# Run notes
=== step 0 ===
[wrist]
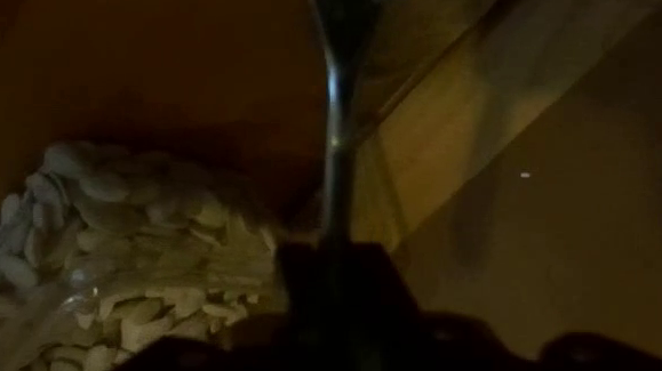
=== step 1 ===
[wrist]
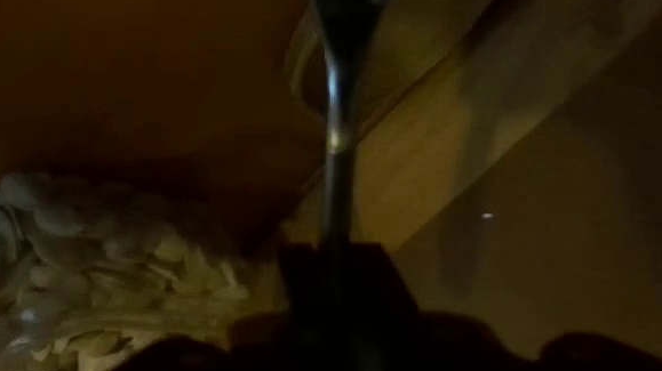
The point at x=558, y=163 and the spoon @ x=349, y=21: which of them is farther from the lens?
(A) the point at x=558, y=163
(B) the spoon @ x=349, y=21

(A)

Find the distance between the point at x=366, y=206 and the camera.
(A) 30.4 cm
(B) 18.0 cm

(A)

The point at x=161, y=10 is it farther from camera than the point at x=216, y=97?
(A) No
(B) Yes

(A)

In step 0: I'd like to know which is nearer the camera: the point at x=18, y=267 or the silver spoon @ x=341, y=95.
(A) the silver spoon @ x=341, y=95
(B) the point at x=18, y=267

(A)

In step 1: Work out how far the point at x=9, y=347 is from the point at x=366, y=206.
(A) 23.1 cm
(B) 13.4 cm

(B)

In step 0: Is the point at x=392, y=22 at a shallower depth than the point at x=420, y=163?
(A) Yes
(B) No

(A)

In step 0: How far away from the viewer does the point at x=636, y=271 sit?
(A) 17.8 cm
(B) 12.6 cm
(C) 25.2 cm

(C)

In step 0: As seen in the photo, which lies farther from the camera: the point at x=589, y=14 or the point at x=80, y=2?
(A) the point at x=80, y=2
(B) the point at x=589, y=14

(B)

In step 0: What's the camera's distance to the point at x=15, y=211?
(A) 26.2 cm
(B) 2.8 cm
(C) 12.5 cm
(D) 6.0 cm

(A)

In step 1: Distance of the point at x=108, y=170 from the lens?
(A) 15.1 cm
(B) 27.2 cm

(B)

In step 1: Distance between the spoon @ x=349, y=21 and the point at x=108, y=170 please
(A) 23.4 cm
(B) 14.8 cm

(B)

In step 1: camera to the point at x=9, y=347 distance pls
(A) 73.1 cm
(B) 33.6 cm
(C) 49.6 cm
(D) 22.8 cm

(D)

